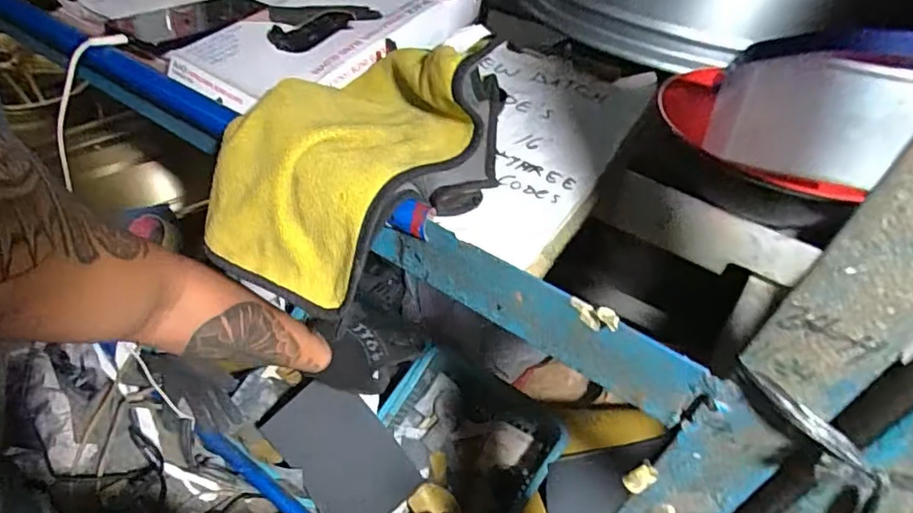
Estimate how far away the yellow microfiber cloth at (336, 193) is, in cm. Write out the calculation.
Endpoints: (212, 261), (500, 42)
Physical size ≈ 27.7 cm
Size in the image = sqrt((500 - 212)^2 + (261 - 42)^2) = 362 px
Focal length ≈ 560 px
Distance from the camera = focal length * physical size / size in the image = 560 * 27.7 / 362 = 42.9 cm
